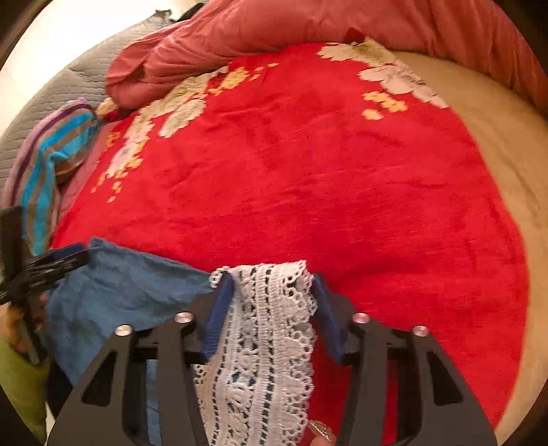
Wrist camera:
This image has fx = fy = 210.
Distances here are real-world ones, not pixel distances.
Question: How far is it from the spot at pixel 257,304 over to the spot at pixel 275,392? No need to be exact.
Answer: About 5 centimeters.

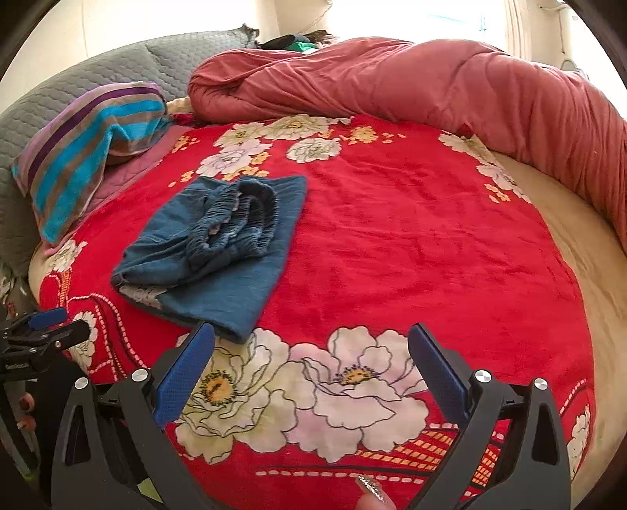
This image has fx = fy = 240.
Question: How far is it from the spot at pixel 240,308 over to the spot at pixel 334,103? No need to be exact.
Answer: About 57 centimeters.

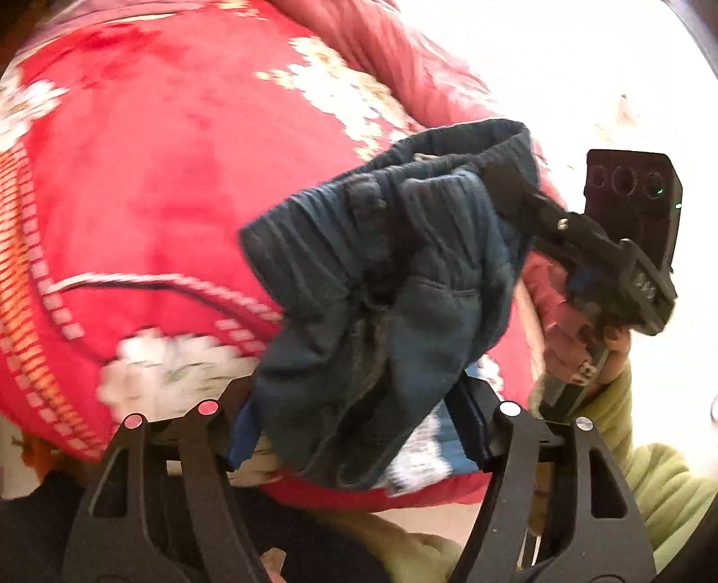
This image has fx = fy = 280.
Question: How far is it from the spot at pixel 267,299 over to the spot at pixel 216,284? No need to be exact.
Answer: About 3 centimeters.

